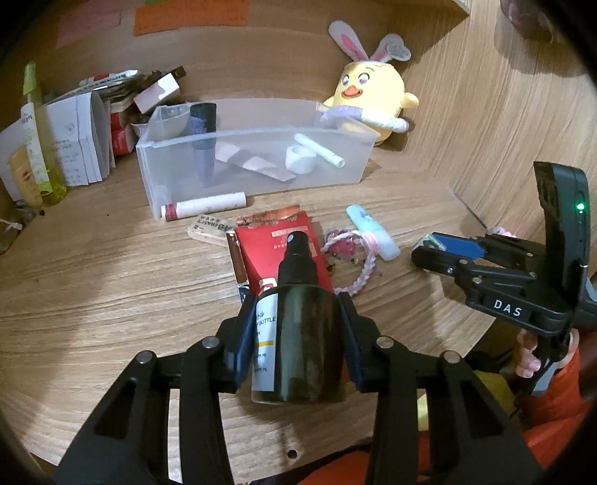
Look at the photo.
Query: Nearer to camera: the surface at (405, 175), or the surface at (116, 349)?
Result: the surface at (116, 349)
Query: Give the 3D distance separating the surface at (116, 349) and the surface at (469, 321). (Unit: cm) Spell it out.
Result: twenty-eight centimetres
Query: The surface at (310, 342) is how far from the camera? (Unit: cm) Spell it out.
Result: eight centimetres
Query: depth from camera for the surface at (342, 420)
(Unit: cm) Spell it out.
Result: ten centimetres
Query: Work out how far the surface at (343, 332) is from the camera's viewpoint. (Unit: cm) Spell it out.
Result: nine centimetres
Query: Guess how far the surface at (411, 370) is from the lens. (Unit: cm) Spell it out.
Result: six centimetres
